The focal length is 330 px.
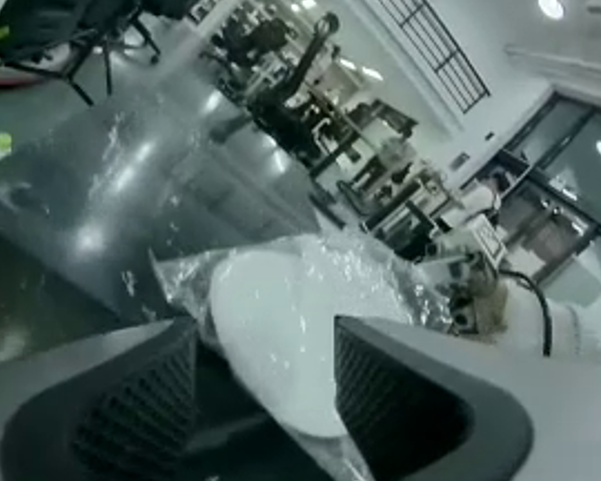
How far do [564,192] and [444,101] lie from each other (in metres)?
3.094

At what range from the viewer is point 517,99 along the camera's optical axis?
609.0 cm

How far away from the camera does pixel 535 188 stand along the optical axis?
209.10 inches

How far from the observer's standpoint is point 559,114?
5.539 meters

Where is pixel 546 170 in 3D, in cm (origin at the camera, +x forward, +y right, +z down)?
(530.9, 439.8, -102.4)

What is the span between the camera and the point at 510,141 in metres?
6.167

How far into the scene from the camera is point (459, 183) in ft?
21.735

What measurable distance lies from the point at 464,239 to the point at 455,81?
751.1 cm

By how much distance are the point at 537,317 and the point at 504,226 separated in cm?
596.0

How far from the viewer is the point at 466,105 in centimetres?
680.1

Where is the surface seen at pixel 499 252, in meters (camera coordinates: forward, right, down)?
(0.461, 0.283, 0.027)

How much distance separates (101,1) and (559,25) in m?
7.381

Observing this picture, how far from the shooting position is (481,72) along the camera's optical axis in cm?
654.6

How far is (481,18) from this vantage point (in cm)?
580.5

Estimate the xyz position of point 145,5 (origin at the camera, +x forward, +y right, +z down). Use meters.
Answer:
(1.711, -1.020, -1.521)

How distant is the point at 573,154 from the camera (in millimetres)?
5002

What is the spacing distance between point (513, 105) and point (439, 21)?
7.704 ft
